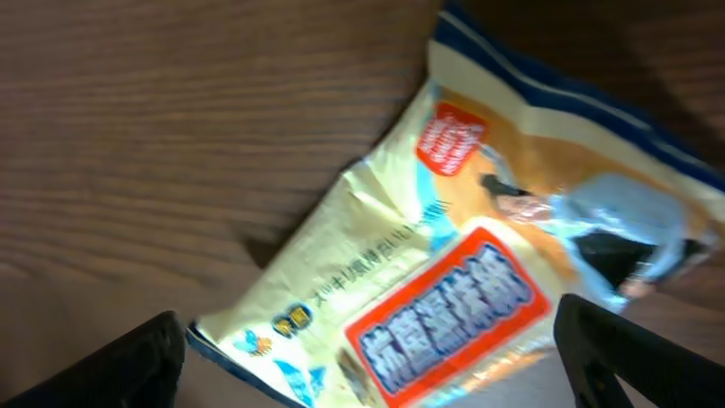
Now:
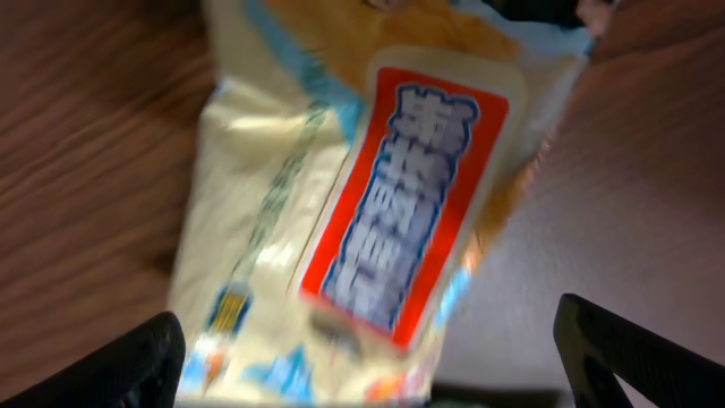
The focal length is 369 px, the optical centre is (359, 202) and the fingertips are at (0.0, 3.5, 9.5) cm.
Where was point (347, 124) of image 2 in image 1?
[436, 239]
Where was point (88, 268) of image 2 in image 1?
[202, 219]
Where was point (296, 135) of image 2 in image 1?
[397, 226]
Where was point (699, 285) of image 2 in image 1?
out of view
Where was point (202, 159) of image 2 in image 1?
[327, 205]
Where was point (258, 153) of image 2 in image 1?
[366, 225]
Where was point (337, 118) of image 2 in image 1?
[431, 232]
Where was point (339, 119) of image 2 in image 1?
[432, 233]
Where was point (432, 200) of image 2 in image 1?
[467, 332]
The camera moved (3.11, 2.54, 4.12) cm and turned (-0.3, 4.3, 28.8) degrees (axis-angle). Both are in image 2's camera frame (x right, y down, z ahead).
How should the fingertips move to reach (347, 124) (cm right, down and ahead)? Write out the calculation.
In image 1: (436, 239)
Lens distortion: small
Without the rotation = (436, 239) rotated by (0.3, -4.3, -28.8) degrees = (416, 202)
Disparity in y = 202 - 124 = 78 px
Pixels from centre = 202 - 202 = 0 px
Depth = (focal length * move down - pixels from centre * move ahead) / disparity = (369 * 2.54 - 0 * 4.12) / 78 = (937.26 - 0) / 78 = 937.26 / 78 = 12.0 cm
Right of the camera = (x - centre x) * depth / focal length = (347 - 359) * 12.0 / 369 = -0.4 cm
Down from the camera = (y - centre y) * depth / focal length = (124 - 202) * 12.0 / 369 = -2.5 cm
Offset = (right, down, depth) - fingertips = (-0.4, -2.5, 12.0) - (0.0, 3.5, 9.5) = (-0.4, -6.0, 2.5) cm
Between the fingers? no
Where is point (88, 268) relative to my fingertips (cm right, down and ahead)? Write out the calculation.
In image 1: (202, 219)
Lens distortion: small
Without the rotation = (202, 219) rotated by (0.3, -4.3, -28.8) degrees = (198, 301)
Disparity in x = 198 - 88 = 110 px
Pixels from centre = 198 - 359 = -161 px
Depth = (focal length * move right - pixels from centre * move ahead) / disparity = (369 * 3.11 - (-161) * 4.12) / 110 = (1147.59 - (-663.32)) / 110 = 1810.91 / 110 = 16.5 cm
Right of the camera = (x - centre x) * depth / focal length = (88 - 359) * 16.5 / 369 = -12.1 cm
Down from the camera = (y - centre y) * depth / focal length = (268 - 202) * 16.5 / 369 = 3.0 cm
Offset = (right, down, depth) - fingertips = (-12.1, 3.0, 16.5) - (0.0, 3.5, 9.5) = (-12.1, -0.5, 7.0) cm
Between the fingers? no
